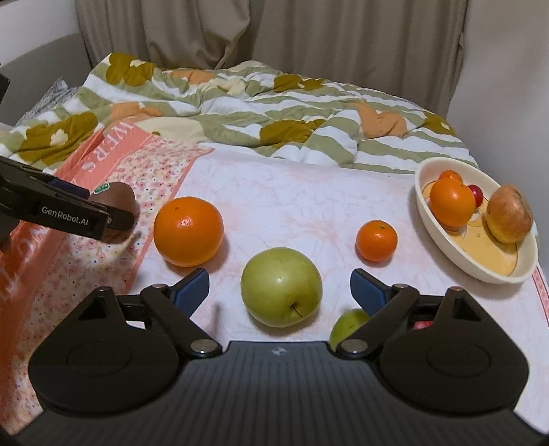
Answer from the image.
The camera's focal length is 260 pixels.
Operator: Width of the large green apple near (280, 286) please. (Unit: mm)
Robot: 52 mm
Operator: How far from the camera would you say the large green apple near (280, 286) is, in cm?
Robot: 14.8 cm
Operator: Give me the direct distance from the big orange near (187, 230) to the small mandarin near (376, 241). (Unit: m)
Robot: 0.151 m
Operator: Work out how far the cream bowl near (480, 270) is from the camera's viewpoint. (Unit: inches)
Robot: 6.8 in
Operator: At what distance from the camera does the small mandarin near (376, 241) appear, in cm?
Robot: 20.3 cm
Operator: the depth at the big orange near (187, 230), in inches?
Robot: 7.0 in
